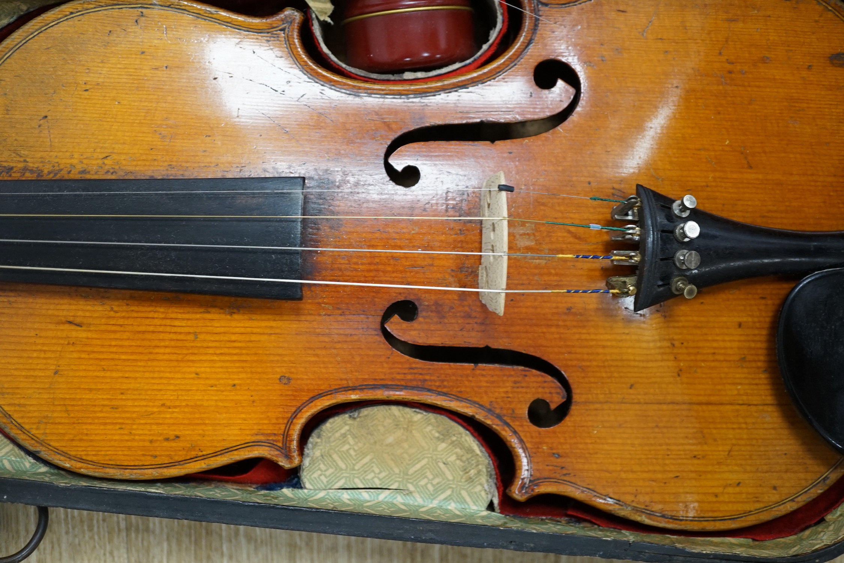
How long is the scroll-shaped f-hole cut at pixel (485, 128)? roughly 7.5cm
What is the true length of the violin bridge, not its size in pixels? roughly 4.4cm
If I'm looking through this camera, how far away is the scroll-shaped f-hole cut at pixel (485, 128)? roughly 27.3cm
